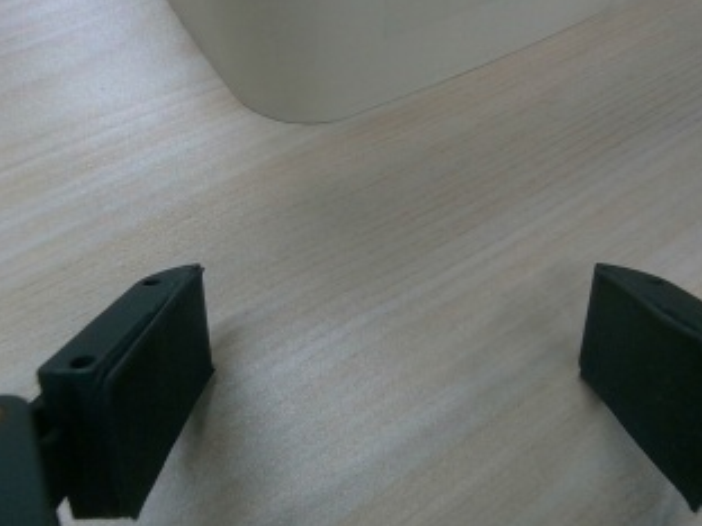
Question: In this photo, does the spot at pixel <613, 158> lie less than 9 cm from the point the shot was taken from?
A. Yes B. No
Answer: B

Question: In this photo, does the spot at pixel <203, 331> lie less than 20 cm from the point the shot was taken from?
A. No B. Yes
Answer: B

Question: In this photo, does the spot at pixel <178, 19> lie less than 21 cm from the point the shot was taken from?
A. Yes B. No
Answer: A

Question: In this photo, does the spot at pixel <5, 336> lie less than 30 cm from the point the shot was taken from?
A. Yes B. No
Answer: A

